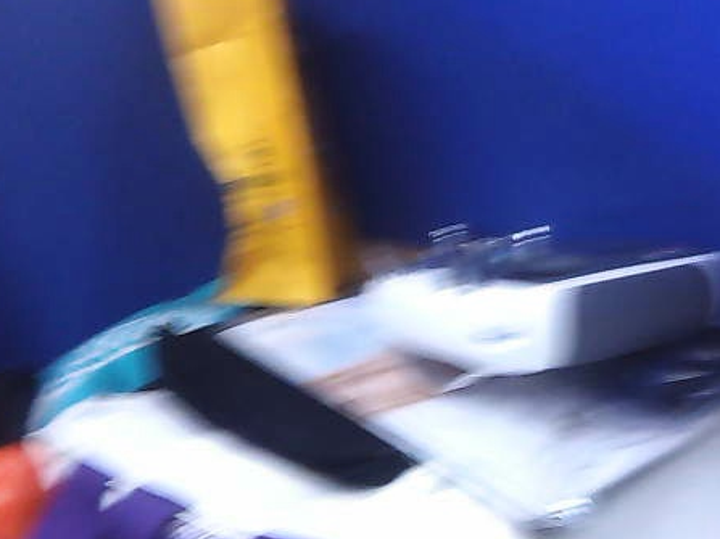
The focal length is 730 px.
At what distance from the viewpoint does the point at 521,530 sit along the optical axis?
0.977 ft

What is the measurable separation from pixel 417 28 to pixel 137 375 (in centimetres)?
34.0

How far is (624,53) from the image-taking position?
43.1 centimetres

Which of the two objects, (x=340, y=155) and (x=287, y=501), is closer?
(x=287, y=501)

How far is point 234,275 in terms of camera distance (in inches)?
24.33

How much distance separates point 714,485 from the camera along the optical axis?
1.098 feet

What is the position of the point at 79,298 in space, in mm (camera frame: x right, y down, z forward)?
(-250, 26, 651)

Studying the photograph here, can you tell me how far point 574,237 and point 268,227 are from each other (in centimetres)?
23.4

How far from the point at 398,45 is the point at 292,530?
395 mm

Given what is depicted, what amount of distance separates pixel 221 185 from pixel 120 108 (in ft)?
0.372

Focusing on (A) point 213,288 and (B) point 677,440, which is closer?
(B) point 677,440

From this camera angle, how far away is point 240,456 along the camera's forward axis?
0.380 m

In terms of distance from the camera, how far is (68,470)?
0.383 m

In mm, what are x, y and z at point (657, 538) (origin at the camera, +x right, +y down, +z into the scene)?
(130, 117, 317)

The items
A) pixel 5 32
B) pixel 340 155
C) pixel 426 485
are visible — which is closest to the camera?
pixel 426 485

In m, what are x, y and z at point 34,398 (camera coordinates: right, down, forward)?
(-0.250, 0.099, 0.556)

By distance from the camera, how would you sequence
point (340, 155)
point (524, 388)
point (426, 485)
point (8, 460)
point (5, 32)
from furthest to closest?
point (340, 155) → point (5, 32) → point (8, 460) → point (524, 388) → point (426, 485)

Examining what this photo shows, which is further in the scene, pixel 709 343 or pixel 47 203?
pixel 47 203

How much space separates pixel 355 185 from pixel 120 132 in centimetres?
21.4

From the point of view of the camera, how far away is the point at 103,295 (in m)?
0.661

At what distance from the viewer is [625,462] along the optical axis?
1.072ft

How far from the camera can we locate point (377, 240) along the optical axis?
665mm

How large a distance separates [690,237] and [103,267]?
0.480m
